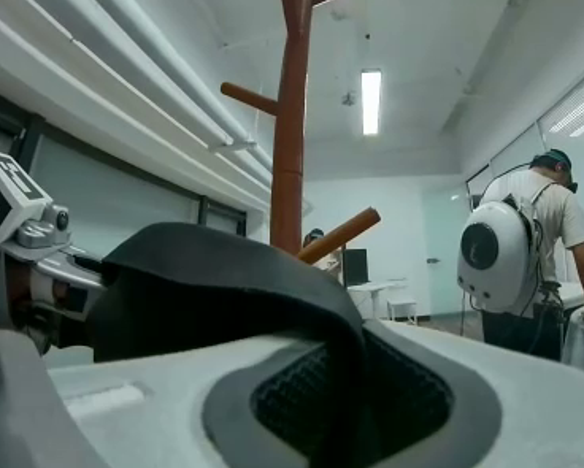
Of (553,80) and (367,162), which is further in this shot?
(367,162)

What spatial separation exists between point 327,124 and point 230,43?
2130 millimetres

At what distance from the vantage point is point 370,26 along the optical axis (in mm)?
1852

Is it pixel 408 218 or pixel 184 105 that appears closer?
pixel 184 105

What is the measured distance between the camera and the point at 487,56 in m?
1.874

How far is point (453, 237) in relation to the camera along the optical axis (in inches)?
139.03

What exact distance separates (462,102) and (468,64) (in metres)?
0.986

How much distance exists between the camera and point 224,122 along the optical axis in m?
1.591

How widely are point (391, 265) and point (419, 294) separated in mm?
700

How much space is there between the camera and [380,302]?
12.492 ft

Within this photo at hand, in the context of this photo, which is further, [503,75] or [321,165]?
[321,165]

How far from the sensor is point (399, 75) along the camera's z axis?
2.514m

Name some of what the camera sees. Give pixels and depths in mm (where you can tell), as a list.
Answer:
- rack (291,105): 256 mm
- cloth (222,280)

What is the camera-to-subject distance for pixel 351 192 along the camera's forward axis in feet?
13.738

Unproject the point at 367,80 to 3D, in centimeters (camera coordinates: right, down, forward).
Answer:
(69.3, -154.1, 200.6)

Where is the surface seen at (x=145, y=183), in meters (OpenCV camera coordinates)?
(-1.316, -0.412, 2.041)

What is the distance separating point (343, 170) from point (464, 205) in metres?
2.352

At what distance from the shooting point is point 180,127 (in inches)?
68.30
